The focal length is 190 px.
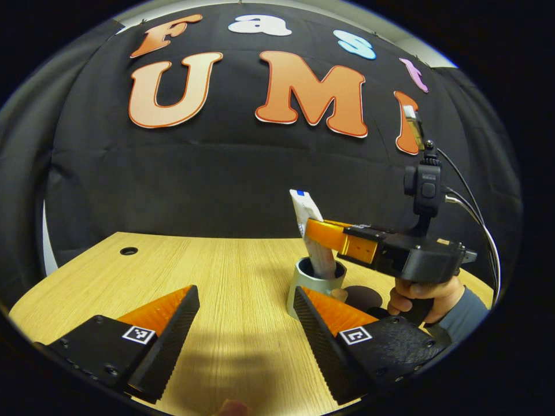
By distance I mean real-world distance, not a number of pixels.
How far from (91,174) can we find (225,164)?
519 millimetres

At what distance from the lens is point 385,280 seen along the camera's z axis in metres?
0.396

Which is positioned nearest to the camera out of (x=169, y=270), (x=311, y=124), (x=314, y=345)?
(x=314, y=345)

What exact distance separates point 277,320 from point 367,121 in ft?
2.411

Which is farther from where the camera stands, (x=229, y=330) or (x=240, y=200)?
(x=240, y=200)

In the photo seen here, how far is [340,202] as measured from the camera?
0.649 m

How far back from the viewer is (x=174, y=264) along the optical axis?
15.49 inches

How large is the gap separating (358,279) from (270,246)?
0.295m

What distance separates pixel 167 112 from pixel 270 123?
1.040 ft

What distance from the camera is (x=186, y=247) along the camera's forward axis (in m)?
0.503

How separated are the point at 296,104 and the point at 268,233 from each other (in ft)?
1.623

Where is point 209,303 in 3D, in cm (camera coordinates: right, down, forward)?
(-11.9, 20.2, 28.4)

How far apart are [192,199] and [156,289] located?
1.108 feet

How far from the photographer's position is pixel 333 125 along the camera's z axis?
0.539 metres

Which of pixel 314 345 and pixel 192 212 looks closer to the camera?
pixel 314 345

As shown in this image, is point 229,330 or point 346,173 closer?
point 229,330

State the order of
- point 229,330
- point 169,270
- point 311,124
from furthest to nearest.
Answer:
point 311,124
point 169,270
point 229,330

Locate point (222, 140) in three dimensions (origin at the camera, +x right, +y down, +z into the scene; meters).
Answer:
(-0.152, -0.227, 0.489)

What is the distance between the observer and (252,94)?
0.455 metres

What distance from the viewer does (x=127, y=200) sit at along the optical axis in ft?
1.562

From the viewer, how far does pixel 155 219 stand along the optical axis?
0.526 meters

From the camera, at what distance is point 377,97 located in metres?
0.536

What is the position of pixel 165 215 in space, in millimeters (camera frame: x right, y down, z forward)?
(-367, 26, 529)
